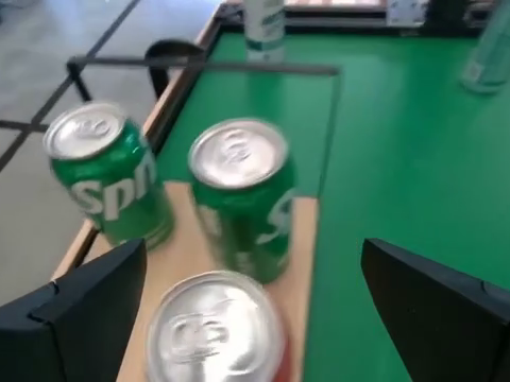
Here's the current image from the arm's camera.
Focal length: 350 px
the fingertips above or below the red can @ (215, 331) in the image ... above
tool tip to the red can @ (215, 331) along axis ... 13 millimetres
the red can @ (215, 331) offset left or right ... left: 13 millimetres
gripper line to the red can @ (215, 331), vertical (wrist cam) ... down: 42 millimetres
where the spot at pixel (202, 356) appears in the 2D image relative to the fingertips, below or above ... below
